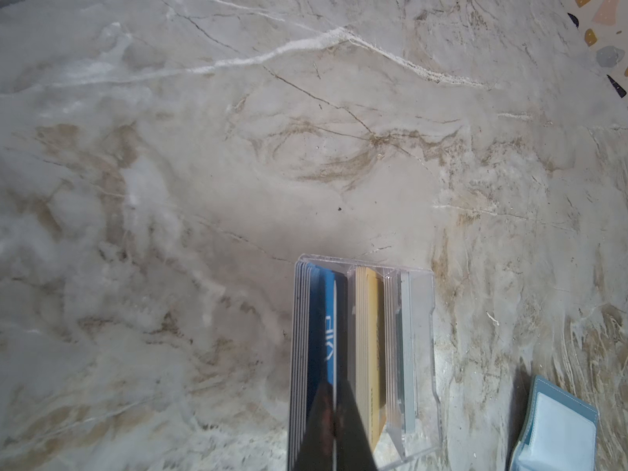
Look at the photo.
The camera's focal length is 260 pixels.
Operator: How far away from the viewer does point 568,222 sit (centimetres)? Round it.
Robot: Looks like 31 cm.
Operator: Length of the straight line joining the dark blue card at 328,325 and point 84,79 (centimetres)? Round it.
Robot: Just about 20 cm.
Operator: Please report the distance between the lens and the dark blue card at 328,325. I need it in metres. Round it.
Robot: Roughly 0.13 m from the viewpoint.
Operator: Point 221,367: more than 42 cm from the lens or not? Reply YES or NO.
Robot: NO
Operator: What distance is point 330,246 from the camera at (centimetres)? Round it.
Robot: I'd estimate 20 cm.
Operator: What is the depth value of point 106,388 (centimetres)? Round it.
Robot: The camera is 15 cm from point 106,388.
